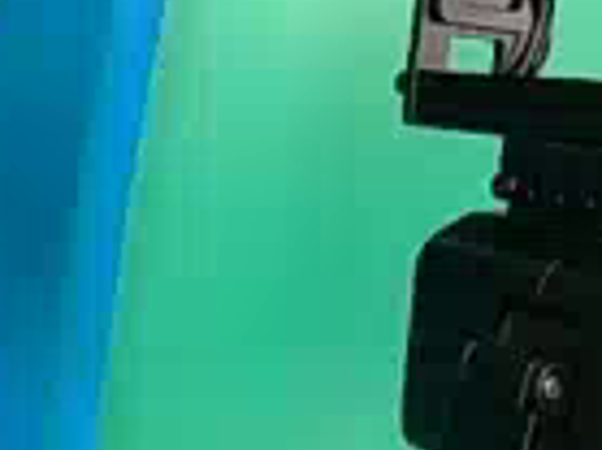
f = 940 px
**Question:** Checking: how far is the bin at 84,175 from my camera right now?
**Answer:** 258 millimetres.

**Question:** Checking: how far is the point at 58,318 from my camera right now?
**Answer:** 267 millimetres.

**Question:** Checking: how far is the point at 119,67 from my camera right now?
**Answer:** 255 millimetres.

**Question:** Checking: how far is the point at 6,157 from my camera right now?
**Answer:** 285 millimetres.

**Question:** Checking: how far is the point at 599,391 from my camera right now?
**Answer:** 162 millimetres.

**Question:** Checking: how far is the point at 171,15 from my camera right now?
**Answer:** 395 millimetres.

